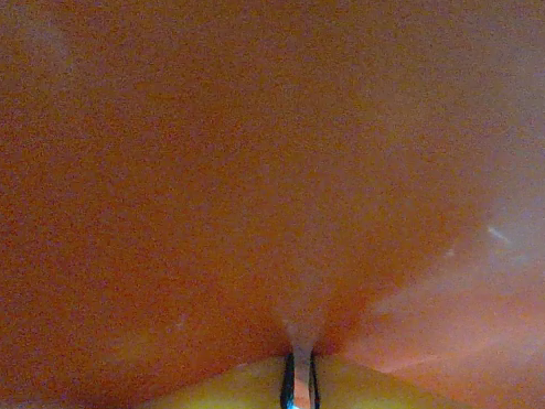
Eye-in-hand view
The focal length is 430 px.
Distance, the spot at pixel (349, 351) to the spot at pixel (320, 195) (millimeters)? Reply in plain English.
As the crow flies, the spot at pixel (349, 351) to the spot at pixel (320, 195) is 39 mm.

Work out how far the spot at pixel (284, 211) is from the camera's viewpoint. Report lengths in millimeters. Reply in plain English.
The camera is separated from the spot at pixel (284, 211) by 83 mm.

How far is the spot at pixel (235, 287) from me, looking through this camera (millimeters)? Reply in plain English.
The range from the camera to the spot at pixel (235, 287) is 83 mm.

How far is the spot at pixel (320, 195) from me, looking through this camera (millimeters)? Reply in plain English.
The spot at pixel (320, 195) sits 85 mm from the camera.

